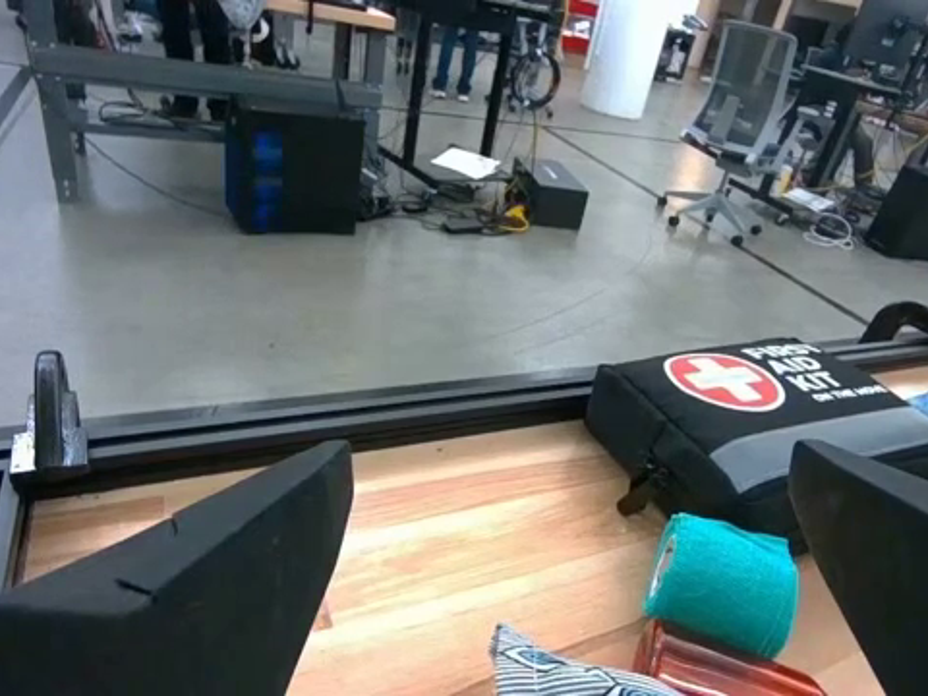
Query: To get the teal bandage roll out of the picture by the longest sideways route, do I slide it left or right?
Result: left
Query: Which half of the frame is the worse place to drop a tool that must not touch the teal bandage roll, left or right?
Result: right
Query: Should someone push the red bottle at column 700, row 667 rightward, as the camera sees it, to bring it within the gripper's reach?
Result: no
